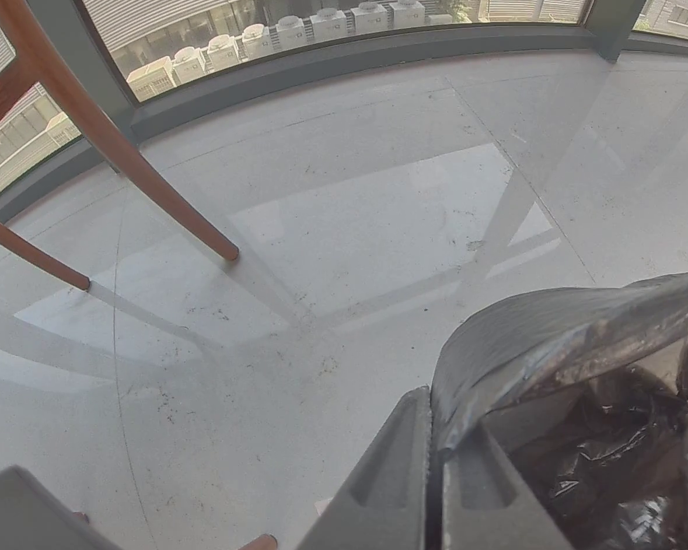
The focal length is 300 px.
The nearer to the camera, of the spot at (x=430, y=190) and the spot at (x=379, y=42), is the spot at (x=430, y=190).
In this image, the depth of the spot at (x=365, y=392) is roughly 40.8 cm.
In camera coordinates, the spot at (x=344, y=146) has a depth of 60.2 cm.
